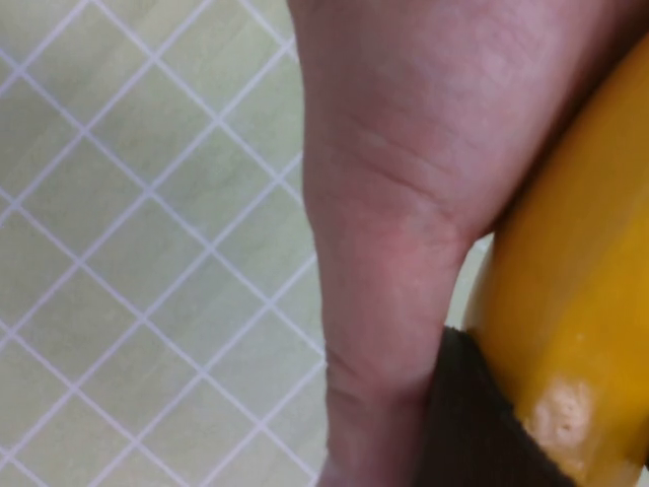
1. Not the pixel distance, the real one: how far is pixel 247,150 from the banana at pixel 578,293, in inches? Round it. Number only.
9
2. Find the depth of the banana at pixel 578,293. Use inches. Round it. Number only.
3
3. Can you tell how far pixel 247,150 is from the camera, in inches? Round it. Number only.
12
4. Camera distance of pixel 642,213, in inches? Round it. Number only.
3
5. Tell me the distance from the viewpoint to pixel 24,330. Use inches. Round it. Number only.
12
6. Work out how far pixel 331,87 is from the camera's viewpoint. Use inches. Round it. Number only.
3
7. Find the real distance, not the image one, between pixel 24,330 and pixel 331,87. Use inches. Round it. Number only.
11
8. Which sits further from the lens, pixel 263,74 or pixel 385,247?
pixel 263,74
